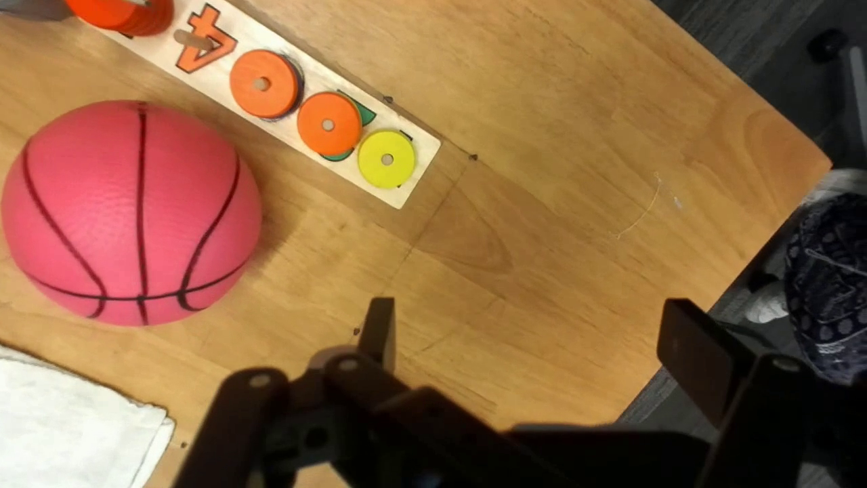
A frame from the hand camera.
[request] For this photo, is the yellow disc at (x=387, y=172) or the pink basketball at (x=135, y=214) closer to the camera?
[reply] the pink basketball
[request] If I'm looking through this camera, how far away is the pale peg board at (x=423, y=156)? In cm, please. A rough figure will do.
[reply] 32 centimetres
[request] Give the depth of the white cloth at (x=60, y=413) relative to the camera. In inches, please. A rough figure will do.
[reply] 14 inches
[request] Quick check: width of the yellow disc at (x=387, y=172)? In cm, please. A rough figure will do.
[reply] 4 centimetres
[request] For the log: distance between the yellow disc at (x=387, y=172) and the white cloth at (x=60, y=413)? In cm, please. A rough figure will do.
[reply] 30 centimetres
